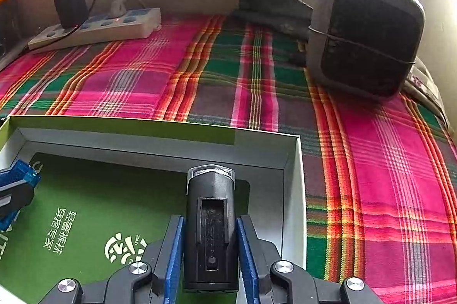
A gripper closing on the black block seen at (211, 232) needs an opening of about 2.4 cm.
